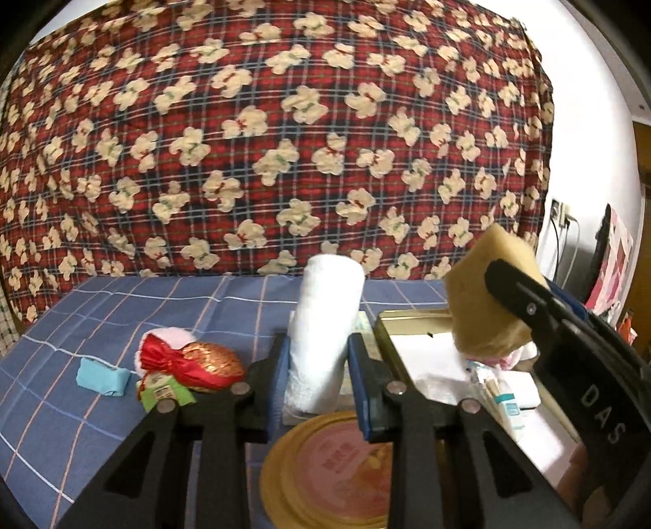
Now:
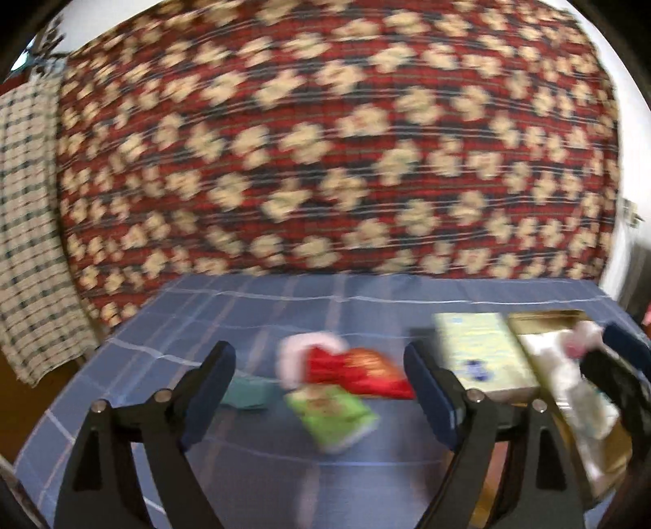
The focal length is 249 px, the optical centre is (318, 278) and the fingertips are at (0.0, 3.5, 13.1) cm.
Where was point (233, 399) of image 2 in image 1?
[93, 385]
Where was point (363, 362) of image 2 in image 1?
[199, 356]
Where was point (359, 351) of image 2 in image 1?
[196, 345]
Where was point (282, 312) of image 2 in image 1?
[159, 310]
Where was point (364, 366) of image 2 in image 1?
[199, 360]
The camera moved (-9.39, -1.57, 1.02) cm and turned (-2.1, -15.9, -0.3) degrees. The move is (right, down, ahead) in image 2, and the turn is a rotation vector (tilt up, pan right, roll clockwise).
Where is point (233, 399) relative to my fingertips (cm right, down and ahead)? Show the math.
Same point in image 1: (93, 385)
Lens distortion: too large to triangulate
Depth by eye ≈ 22.6 cm
Right of the camera ≈ -8.8 cm
Down from the camera ≈ 12.6 cm
Offset = (right, down, depth) − fingertips = (-8.8, 12.6, 22.6) − (0.0, 3.5, 13.1) = (-8.8, 9.1, 9.5) cm
Between the fingers? no
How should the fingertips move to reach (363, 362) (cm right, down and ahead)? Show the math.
Same point in image 1: (199, 356)
Lens distortion: too large to triangulate
Depth by eye ≈ 22.0 cm
Right of the camera ≈ 4.2 cm
Down from the camera ≈ 7.8 cm
Offset = (right, down, depth) − fingertips = (4.2, 7.8, 22.0) − (0.0, 3.5, 13.1) = (4.2, 4.3, 8.9) cm
Between the fingers? no
